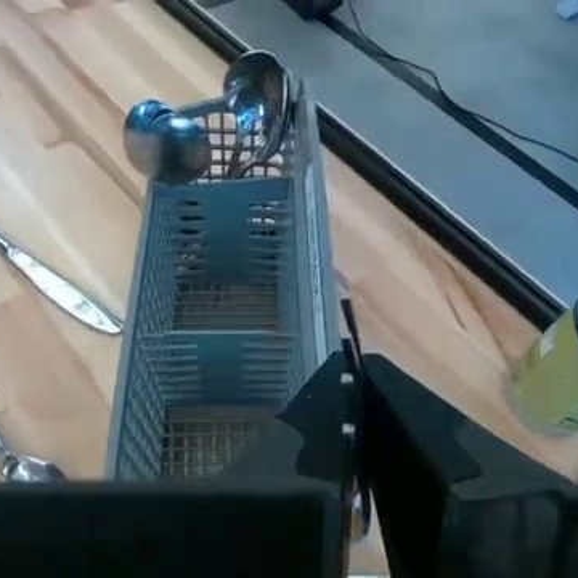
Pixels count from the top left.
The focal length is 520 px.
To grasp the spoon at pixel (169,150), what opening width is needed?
Just about 2.0in.
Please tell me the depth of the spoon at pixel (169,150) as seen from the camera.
Close to 11.5in.
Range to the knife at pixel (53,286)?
Looks like 16.2in.
